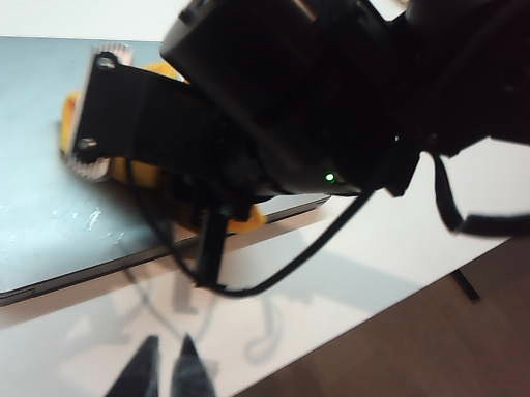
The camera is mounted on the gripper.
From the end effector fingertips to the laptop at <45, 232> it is 23.8 cm.
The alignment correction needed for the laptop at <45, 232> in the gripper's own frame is 10.5 cm to the left and 10.9 cm down.
